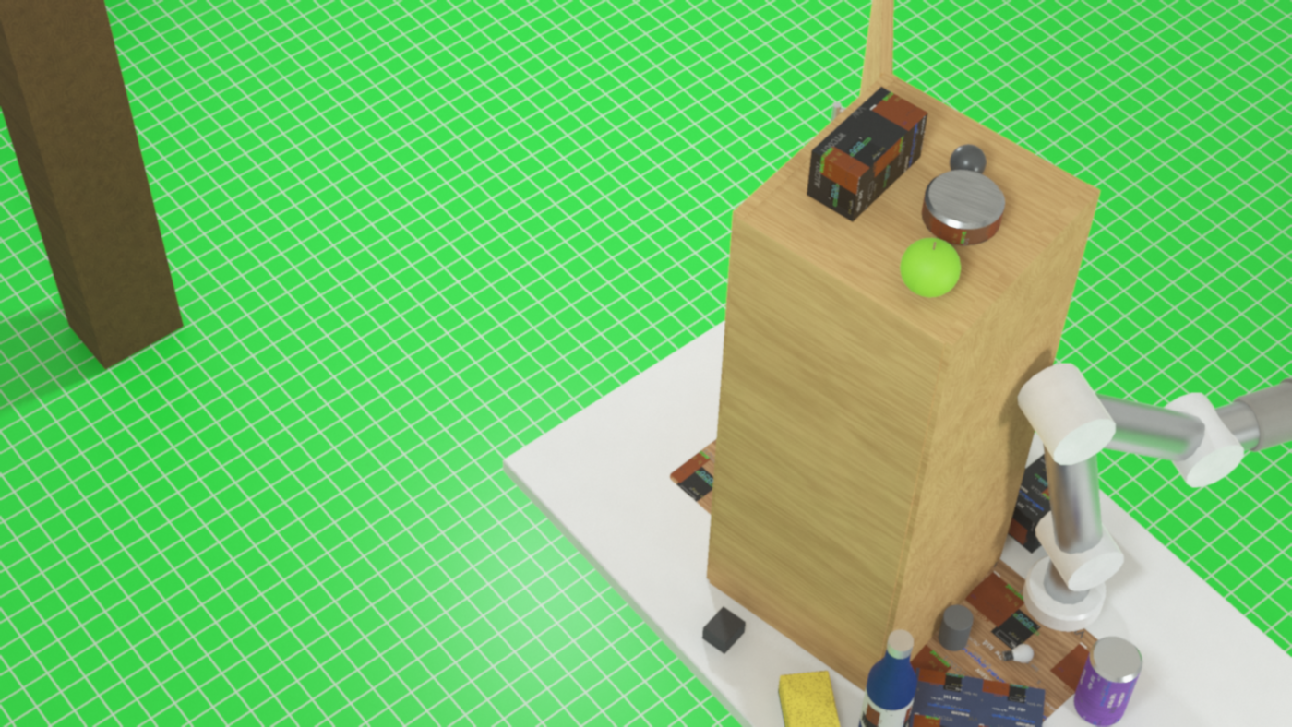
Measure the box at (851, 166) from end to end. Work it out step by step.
Actual size ≈ 14.6 cm
Endpoints: (817, 200), (915, 106)
Size in the image = √((915 − 817)² + (200 − 106)²) = 136 px
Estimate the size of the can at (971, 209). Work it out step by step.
Actual size ≈ 8.4 cm
Endpoints: (924, 200), (1003, 215)
Size in the image = √((1003 − 924)² + (215 − 200)²) = 80 px
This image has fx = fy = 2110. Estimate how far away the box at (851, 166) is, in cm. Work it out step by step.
Distance = focal length × actual size / size in the image = 2110 × 14.6 / 136 = 226.5 cm
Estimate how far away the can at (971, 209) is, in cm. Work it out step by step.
Distance = focal length × actual size / size in the image = 2110 × 8.4 / 80 = 221.6 cm
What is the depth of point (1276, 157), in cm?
426.9
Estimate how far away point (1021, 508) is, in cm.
282.4
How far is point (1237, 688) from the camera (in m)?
2.735
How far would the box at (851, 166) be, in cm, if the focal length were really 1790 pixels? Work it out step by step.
Distance = focal length × actual size / size in the image = 1790 × 14.6 / 136 = 192.2 cm
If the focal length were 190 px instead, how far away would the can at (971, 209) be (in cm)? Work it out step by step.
Distance = focal length × actual size / size in the image = 190 × 8.4 / 80 = 19.9 cm
